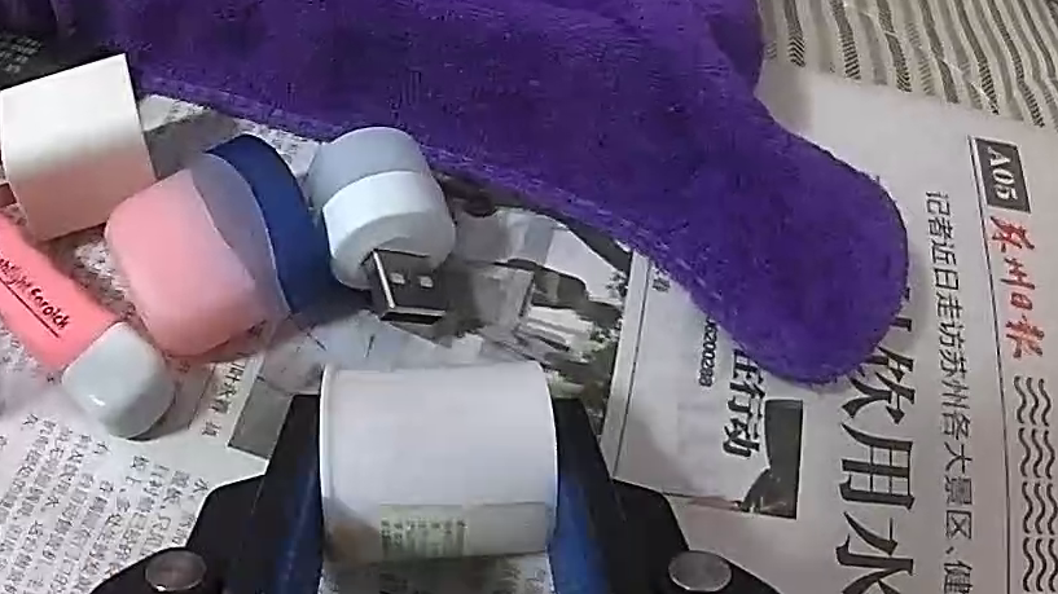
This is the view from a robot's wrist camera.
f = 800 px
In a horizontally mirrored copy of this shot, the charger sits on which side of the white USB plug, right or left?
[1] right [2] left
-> [1]
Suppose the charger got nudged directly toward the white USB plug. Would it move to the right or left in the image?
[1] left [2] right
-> [2]
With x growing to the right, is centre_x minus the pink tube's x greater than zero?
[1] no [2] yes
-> [2]
